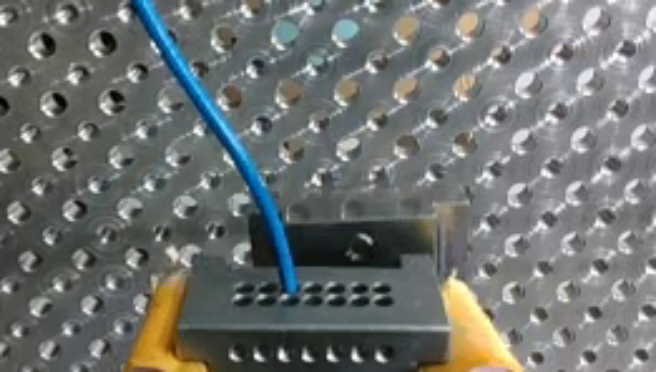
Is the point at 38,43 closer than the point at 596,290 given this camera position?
Yes

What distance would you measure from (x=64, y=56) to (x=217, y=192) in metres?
0.069

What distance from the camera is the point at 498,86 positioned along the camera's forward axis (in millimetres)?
257

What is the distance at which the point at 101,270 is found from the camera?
0.284m

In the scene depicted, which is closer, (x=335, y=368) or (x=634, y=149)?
(x=335, y=368)

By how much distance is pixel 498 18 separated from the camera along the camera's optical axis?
248mm

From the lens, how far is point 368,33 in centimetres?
25.0

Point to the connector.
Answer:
(315, 315)

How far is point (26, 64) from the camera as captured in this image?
25.3cm

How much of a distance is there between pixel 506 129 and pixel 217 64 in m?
0.101

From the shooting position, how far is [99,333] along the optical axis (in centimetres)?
29.5

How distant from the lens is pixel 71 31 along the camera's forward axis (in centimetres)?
24.9

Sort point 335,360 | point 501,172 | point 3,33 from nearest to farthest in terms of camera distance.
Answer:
point 335,360 < point 3,33 < point 501,172

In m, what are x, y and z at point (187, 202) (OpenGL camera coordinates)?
(-0.052, -0.006, -0.277)

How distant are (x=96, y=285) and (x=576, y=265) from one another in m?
0.181

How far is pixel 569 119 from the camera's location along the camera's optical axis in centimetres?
26.2

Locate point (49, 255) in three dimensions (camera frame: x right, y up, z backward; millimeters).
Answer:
(-105, -26, -281)
